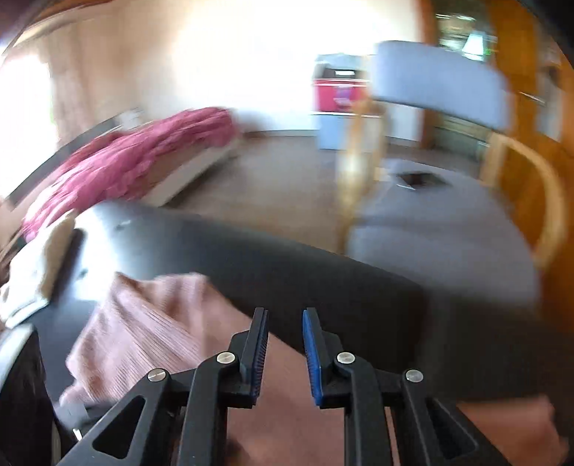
Quick one: depth of pixel (390, 277)?
(A) 34.8 centimeters (B) 22.1 centimeters (C) 14.1 centimeters
B
Quick one: depth of pixel (246, 175)?
(A) 83.4 centimeters (B) 165.8 centimeters
B
Quick one: depth of pixel (106, 267)?
(A) 14.8 centimeters (B) 4.0 centimeters (C) 7.7 centimeters (D) 28.7 centimeters
D
Quick one: depth of pixel (220, 284)?
(A) 13.8 centimeters (B) 23.2 centimeters
B
Quick one: depth of pixel (307, 166)?
(A) 167.3 centimeters (B) 286.2 centimeters (C) 97.7 centimeters (D) 57.1 centimeters
A
Quick one: depth of pixel (328, 200)?
(A) 221.5 centimeters (B) 76.6 centimeters (C) 376.8 centimeters (D) 130.3 centimeters
D
Judge whether pixel (330, 349) lies more than 10 centimeters away from the camera.
(A) Yes (B) No
B
How far does pixel (330, 349) sit from pixel (307, 166)?
(A) 169.0 centimeters (B) 105.5 centimeters
A
